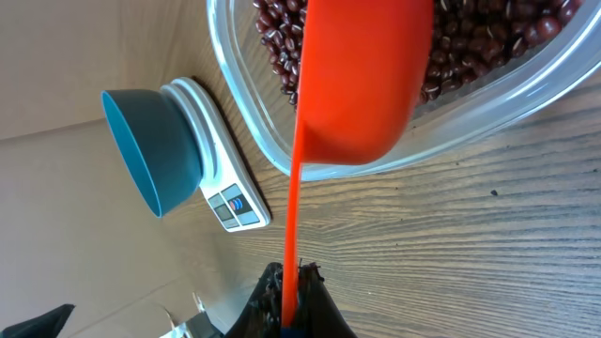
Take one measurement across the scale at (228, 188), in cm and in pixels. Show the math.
Real span ≈ 21.4 cm
Opposite edges: (174, 80), (249, 229)
Apparent span = √((249 - 174)² + (229 - 80)²) = 167 px
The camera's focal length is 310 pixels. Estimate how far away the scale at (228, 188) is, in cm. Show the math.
Depth = focal length · real span / apparent span = 310 · 21.4 / 167 = 39.7 cm
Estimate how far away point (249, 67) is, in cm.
17.1
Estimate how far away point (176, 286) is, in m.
1.088
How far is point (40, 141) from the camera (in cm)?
91.4
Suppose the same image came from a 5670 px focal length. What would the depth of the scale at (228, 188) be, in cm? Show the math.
Depth = focal length · real span / apparent span = 5670 · 21.4 / 167 = 726.6 cm
